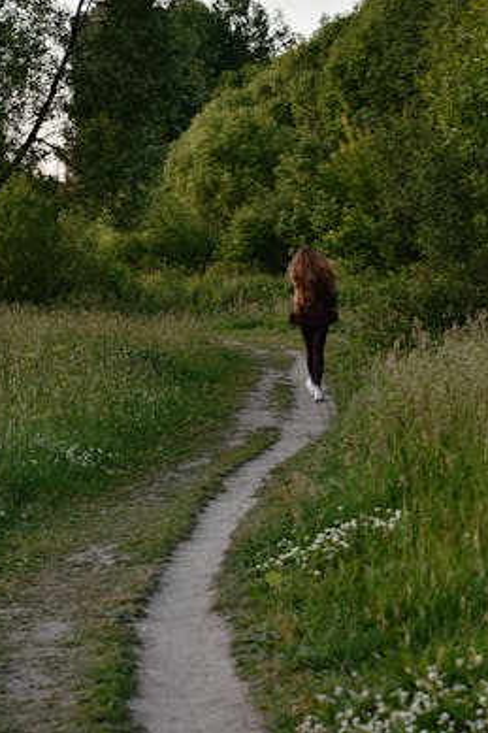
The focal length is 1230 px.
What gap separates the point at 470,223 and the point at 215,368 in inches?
200

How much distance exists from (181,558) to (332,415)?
7306 millimetres

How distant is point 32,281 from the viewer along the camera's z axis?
33139 mm

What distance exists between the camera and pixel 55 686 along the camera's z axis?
7382 millimetres

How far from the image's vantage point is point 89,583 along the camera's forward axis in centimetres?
950

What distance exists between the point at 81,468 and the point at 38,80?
17115 millimetres

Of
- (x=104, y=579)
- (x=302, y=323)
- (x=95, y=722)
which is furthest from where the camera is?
(x=302, y=323)

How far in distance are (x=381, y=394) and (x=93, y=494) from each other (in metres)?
3.20

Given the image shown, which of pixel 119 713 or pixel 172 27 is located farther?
pixel 172 27

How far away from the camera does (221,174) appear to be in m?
49.1

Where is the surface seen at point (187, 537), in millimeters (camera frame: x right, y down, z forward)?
(-473, 1438, 10667)

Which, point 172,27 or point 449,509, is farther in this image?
point 172,27

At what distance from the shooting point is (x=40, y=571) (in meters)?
9.83

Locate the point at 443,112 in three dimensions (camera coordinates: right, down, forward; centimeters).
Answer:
(305, -387, 1842)

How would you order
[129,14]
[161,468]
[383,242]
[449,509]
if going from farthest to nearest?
[129,14] > [383,242] > [161,468] > [449,509]

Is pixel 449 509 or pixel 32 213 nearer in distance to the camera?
pixel 449 509

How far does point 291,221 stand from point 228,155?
1200cm

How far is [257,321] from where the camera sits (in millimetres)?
34391

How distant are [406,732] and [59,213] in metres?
27.7

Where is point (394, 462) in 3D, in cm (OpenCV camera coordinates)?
(113, 71, 931)

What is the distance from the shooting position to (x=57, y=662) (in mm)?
7800

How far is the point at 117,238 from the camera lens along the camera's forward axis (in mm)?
43885

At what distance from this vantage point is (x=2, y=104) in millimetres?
27103
